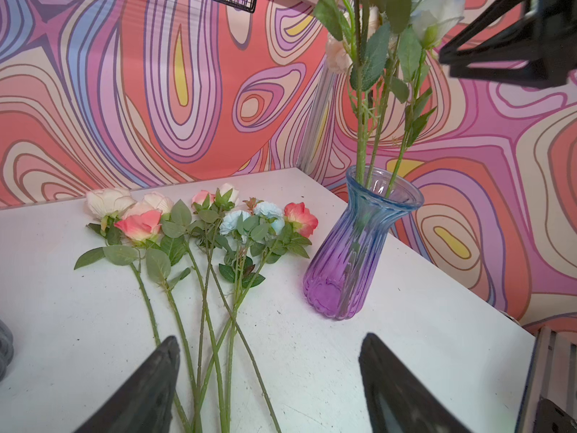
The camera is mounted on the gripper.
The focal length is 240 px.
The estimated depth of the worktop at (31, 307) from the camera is 29.1 centimetres.
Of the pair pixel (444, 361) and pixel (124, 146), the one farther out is pixel (124, 146).
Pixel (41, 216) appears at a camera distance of 40.9 centimetres.
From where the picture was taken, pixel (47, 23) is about 35.8 centimetres away.
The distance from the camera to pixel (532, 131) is 50.3 centimetres.
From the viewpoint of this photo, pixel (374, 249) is 35.0 centimetres away.
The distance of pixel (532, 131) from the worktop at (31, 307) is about 87.2 centimetres.
